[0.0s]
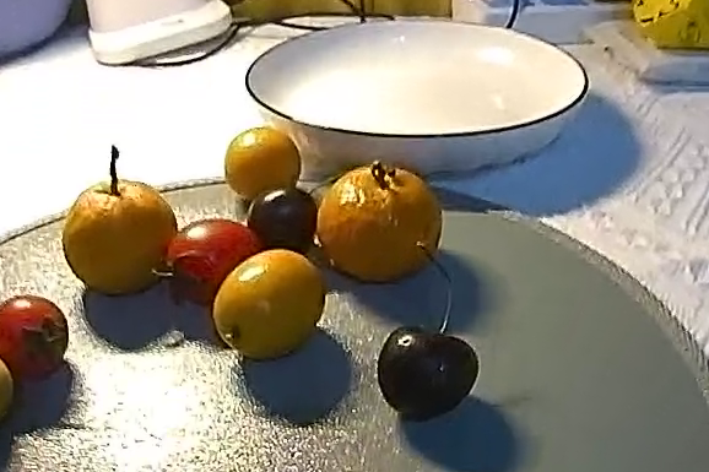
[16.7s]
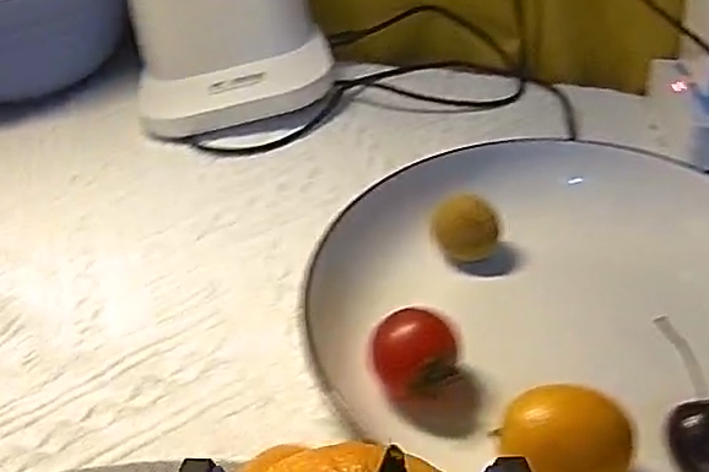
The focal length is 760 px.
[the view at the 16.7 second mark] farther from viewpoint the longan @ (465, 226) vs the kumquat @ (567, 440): The longan.
